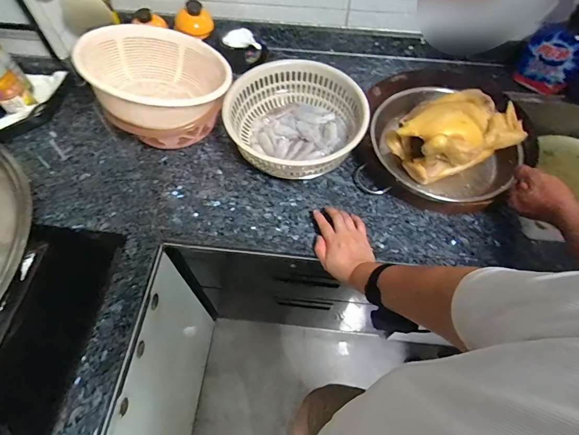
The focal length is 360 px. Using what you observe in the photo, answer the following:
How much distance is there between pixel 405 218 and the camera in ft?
2.326

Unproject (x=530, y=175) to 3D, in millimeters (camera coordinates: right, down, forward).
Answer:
(401, -69, 595)

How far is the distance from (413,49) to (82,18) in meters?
0.784

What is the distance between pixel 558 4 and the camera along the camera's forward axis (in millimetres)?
663

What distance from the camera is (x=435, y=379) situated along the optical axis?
26.3 centimetres

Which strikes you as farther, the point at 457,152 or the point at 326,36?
the point at 326,36

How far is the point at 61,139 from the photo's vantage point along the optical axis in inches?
31.74

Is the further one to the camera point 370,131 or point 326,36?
point 326,36

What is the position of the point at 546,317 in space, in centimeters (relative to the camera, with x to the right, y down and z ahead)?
(16.6, 6.5, 23.1)

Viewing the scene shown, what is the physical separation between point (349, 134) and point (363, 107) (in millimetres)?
66

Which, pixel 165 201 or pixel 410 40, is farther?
pixel 410 40

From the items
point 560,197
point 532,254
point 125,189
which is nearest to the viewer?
point 560,197

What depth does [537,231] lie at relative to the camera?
0.672 metres

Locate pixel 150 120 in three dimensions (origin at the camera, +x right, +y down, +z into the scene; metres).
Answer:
(-0.266, -0.186, 0.685)

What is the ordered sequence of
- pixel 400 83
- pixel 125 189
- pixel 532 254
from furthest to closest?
pixel 400 83 → pixel 125 189 → pixel 532 254

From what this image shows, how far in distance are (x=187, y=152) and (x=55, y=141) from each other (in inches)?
11.93

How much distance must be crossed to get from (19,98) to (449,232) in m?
0.941

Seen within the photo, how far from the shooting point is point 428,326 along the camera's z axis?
0.458 metres

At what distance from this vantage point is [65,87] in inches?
35.02

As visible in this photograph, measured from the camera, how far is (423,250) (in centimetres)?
67.1

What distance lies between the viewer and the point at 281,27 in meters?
0.929

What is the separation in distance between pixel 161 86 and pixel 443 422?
801mm

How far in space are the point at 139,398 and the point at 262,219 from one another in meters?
0.804
